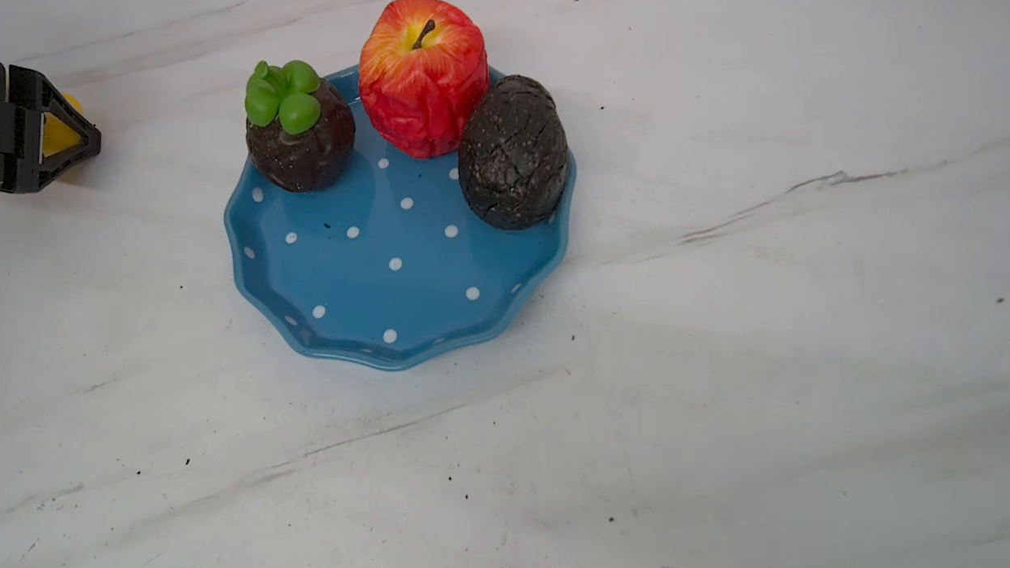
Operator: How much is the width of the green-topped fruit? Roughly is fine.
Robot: The green-topped fruit: about 6cm.
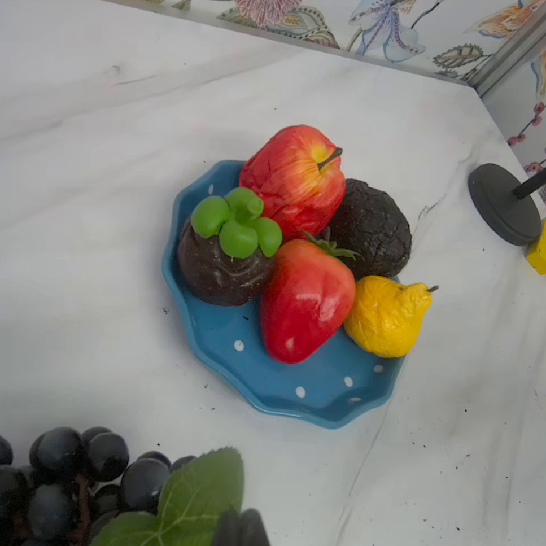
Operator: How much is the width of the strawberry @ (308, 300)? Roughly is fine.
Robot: The strawberry @ (308, 300): about 5cm.
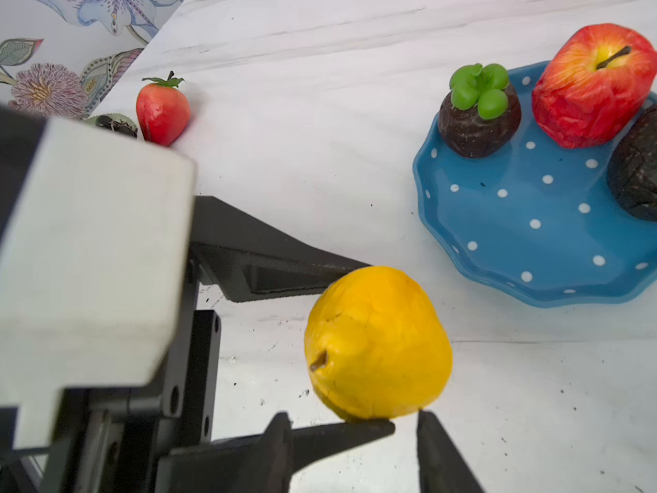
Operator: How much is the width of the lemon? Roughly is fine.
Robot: The lemon: about 5cm.
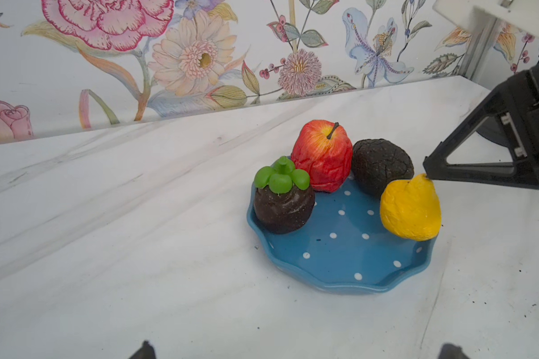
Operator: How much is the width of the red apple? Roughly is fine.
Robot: The red apple: about 6cm.
